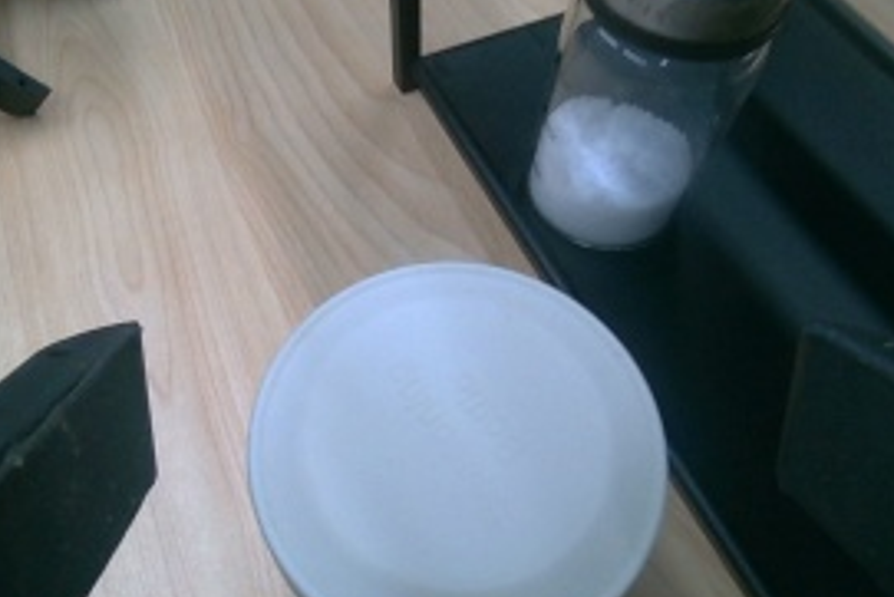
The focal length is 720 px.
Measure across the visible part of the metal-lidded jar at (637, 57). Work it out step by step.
True span ~ 5.8 cm
Endpoints: (561, 30), (744, 95)
Span in the image = sqrt((744 - 561)**2 + (95 - 30)**2) = 194 px
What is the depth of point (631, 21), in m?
0.195
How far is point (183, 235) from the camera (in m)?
0.294
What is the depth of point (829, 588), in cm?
21.3
